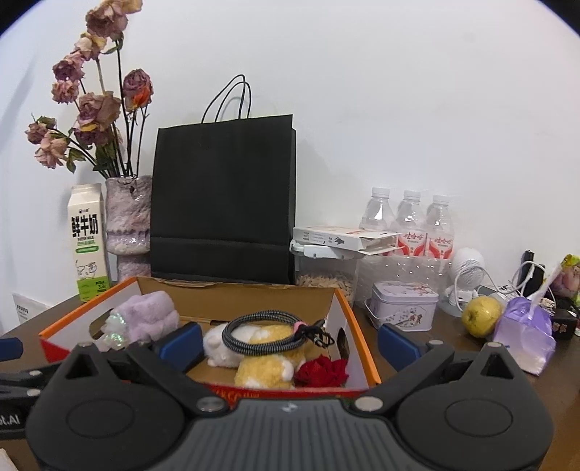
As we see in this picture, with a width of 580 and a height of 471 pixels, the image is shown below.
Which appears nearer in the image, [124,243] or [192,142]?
[192,142]

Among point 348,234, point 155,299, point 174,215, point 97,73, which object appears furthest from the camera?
point 97,73

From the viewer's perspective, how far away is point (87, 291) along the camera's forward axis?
427 millimetres

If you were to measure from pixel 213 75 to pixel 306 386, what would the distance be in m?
0.59

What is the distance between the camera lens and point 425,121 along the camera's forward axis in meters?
0.44

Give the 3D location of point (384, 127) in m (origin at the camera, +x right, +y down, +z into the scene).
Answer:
(0.181, -0.260, 0.454)

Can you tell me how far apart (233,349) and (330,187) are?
14.26 inches

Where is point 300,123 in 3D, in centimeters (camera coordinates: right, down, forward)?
(1.9, -26.7, 47.2)

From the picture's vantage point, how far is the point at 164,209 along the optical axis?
0.43m

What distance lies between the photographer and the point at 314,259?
0.43m

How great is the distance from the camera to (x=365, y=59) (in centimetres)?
42.0

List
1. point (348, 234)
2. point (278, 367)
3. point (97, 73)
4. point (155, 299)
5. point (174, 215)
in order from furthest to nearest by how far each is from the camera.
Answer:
point (97, 73) → point (174, 215) → point (348, 234) → point (155, 299) → point (278, 367)

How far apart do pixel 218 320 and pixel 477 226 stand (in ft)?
1.79

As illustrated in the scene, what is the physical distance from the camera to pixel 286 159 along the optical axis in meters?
0.38

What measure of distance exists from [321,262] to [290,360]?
212 millimetres

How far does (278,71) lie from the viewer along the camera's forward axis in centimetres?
44.8

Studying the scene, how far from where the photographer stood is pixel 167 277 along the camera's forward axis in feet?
1.46

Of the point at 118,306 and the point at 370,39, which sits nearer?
the point at 118,306

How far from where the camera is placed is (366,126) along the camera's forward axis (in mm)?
458

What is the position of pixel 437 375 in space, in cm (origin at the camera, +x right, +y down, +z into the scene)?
(4.6, 3.6, 7.0)

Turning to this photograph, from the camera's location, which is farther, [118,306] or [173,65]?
[173,65]

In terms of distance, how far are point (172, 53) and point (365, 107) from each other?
0.47m

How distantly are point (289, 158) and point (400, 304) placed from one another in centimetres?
27.7
